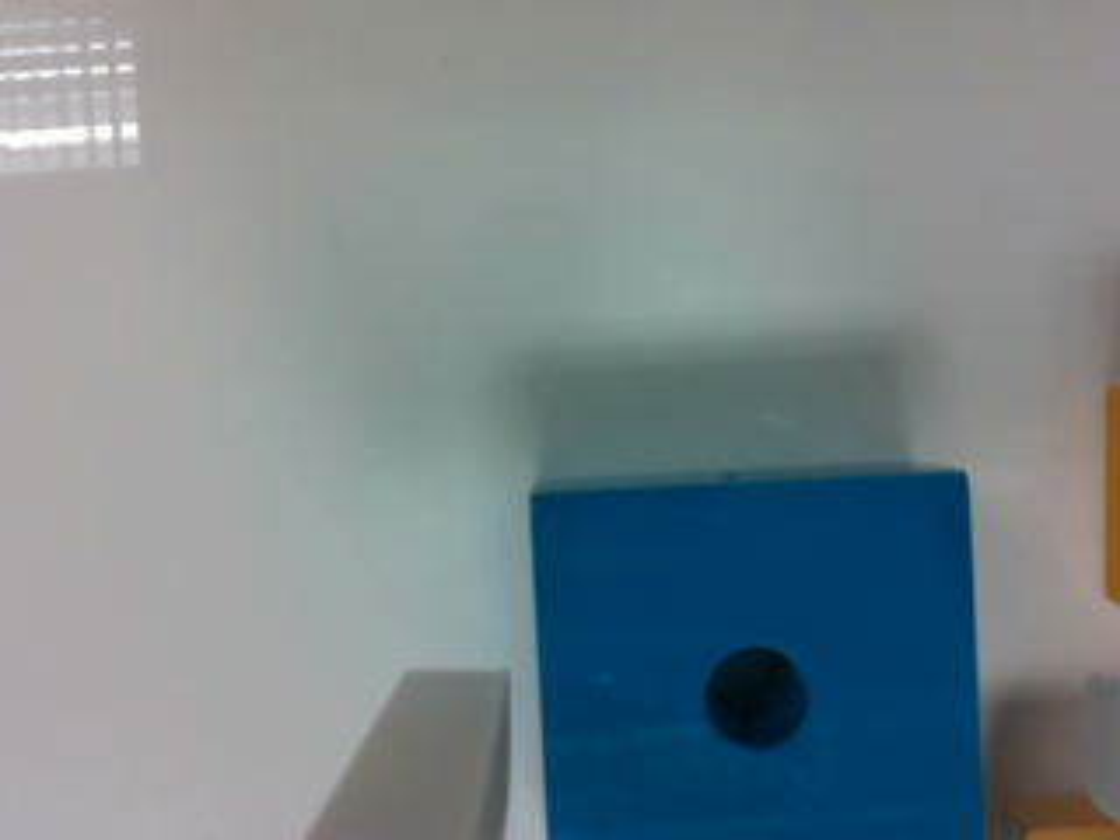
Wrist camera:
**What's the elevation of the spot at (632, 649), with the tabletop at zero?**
0.030 m

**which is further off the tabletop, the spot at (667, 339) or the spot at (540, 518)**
The spot at (540, 518)

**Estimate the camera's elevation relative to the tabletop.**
0.199 m

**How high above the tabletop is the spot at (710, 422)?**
0.000 m

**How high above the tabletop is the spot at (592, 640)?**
0.030 m

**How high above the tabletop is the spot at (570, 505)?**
0.030 m

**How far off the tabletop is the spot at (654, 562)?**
0.030 m

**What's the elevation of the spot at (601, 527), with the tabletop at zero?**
0.030 m

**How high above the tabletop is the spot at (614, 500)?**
0.030 m

